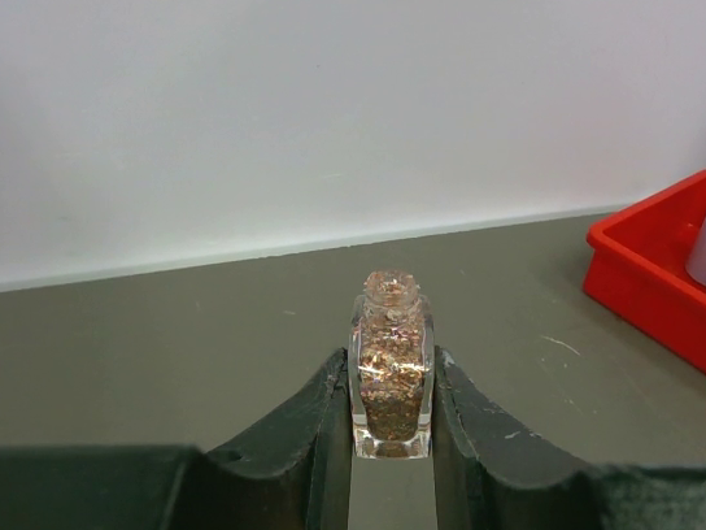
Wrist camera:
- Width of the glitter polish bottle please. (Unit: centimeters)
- 2.0 centimeters
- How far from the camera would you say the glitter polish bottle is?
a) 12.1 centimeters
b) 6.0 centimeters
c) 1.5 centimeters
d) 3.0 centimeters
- a)
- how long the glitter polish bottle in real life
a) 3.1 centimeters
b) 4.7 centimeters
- b)
